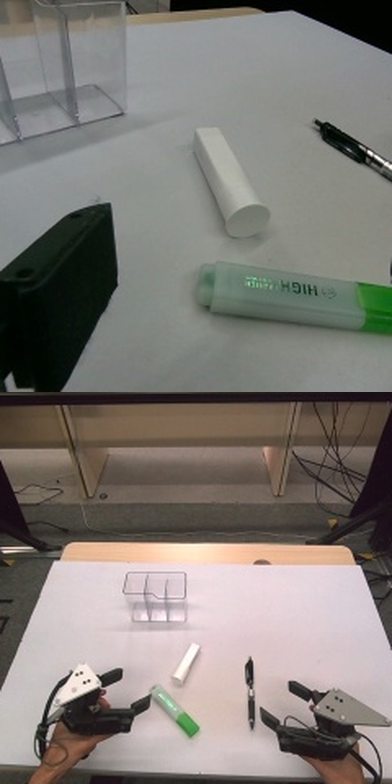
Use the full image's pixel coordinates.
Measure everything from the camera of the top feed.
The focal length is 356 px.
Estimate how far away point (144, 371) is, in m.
0.147
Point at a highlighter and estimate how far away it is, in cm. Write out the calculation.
Pixel: (306, 297)
Edge pixels: (314, 325), (320, 278)
Apparent size = sqrt((320 - 314)^2 + (325 - 278)^2) = 47 px
True size ≈ 2.3 cm
Distance from the camera = focal length * true size / apparent size = 356 * 2.3 / 47 = 17.4 cm
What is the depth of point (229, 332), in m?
0.167
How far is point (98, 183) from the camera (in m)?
0.226
